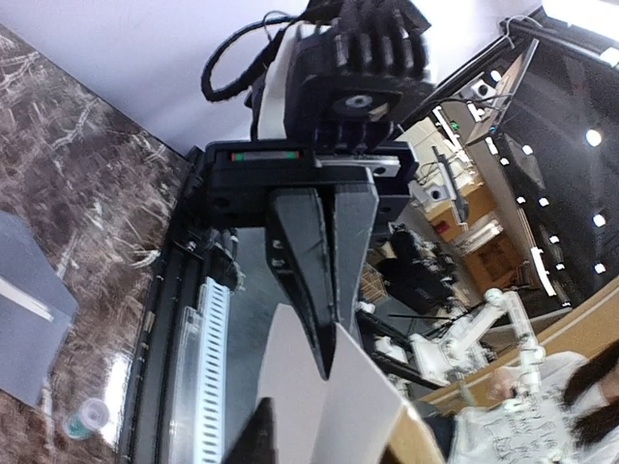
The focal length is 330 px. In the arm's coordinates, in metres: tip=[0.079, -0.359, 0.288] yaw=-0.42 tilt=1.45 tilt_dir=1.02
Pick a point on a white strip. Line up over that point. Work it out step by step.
White strip: pixel (24, 300)
Going straight down, the gripper lands: below the image
Offset right in the image ≈ -0.127 m
Offset up in the image ≈ 0.123 m
Image right, in the arm's axes = (cos(yaw), sin(yaw)) = (cos(-0.42), sin(-0.42)) = (0.913, -0.408)
Image up, in the arm's axes = (-sin(yaw), cos(yaw)) = (0.408, 0.913)
Move = offset right × image right + offset up × image up = -0.127 × (0.913, -0.408) + 0.123 × (0.408, 0.913) = (-0.066, 0.164) m
New position = tip + move = (0.079, -0.359) + (-0.066, 0.164) = (0.013, -0.195) m
Length of the move = √((-0.066)² + 0.164²) = 0.177 m
Lined up before moving (within 0.02 m)? 0.177 ≥ 0.02, so no
